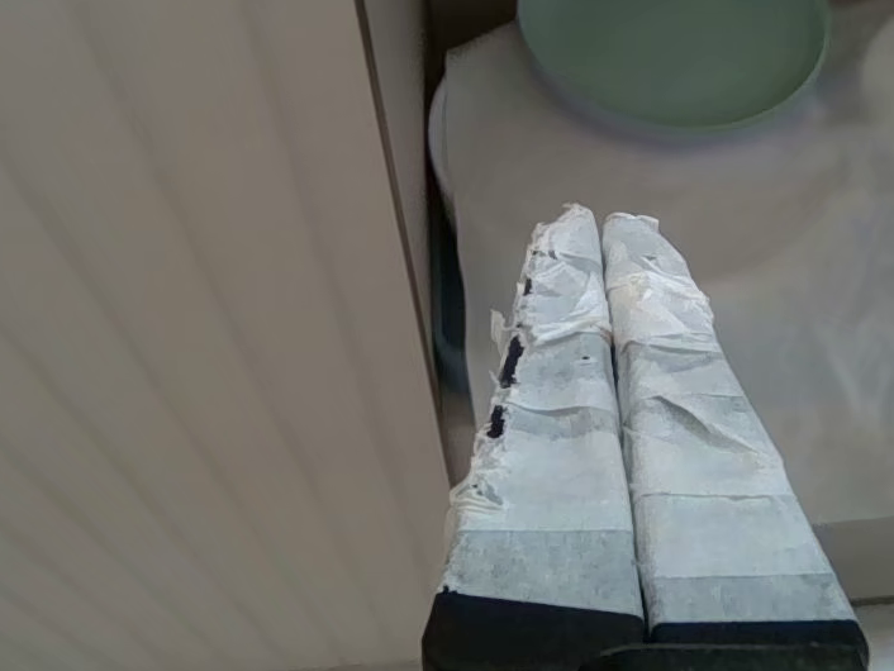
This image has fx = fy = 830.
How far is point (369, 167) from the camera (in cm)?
27.1
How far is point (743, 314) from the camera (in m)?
0.429
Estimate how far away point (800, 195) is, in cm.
48.2
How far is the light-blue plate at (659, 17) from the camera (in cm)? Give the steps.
Real size ≈ 20.0 cm
Endpoints: (518, 17), (827, 17)
Size in pixels = 827 - 518 = 309 px
Depth = focal length * real size / size in pixels = 830 * 20.0 / 309 = 53.7 cm
